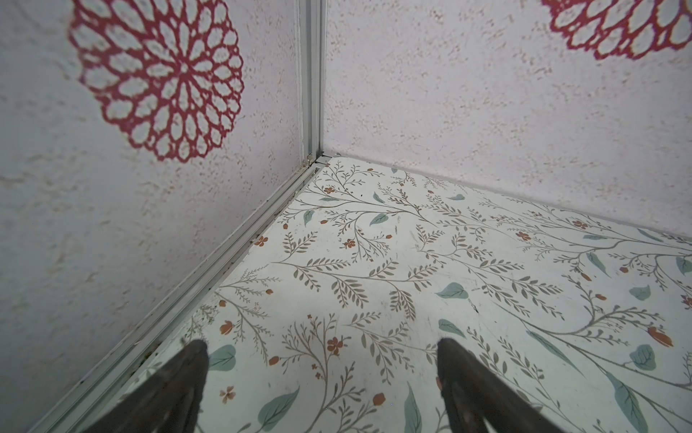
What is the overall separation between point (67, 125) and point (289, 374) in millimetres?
239

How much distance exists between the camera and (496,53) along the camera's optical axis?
1.077 feet

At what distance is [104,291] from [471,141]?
0.51m

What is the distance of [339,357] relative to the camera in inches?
7.86

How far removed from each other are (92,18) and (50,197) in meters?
0.12

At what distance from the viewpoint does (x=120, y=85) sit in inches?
7.77

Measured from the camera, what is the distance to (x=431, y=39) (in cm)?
34.9

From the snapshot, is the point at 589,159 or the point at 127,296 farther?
the point at 589,159

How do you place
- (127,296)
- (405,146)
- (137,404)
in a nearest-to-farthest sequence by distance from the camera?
(137,404) → (127,296) → (405,146)

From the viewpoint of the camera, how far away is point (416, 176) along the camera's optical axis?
16.06 inches

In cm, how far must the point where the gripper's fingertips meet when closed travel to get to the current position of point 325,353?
12.3

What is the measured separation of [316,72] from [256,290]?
0.36 m

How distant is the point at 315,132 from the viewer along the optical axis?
488 millimetres

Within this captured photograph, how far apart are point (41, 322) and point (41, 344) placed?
1.9 cm

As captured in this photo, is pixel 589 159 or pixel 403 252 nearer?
pixel 403 252

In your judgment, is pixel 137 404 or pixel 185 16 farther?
pixel 185 16

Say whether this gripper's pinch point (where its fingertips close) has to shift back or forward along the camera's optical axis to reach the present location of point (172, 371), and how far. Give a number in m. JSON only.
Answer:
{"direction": "back", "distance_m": 0.018}

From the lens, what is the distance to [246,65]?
1.028 feet

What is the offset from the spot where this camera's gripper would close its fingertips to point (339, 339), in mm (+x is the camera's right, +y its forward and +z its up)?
(13, 116, -51)

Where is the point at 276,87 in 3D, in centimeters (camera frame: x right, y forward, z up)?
(-7.7, 38.2, 18.6)

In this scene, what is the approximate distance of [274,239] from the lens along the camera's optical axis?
0.30m

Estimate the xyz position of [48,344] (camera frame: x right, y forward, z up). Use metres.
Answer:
(-0.229, 0.200, -0.101)

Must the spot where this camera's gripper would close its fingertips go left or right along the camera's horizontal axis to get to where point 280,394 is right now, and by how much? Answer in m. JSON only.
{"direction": "left", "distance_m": 0.033}

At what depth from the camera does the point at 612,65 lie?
0.29 metres

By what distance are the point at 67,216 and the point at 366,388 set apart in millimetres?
262

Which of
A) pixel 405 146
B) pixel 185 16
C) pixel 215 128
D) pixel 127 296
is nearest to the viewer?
pixel 185 16

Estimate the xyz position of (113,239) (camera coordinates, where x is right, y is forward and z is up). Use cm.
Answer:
(-19.6, 22.4, -2.2)
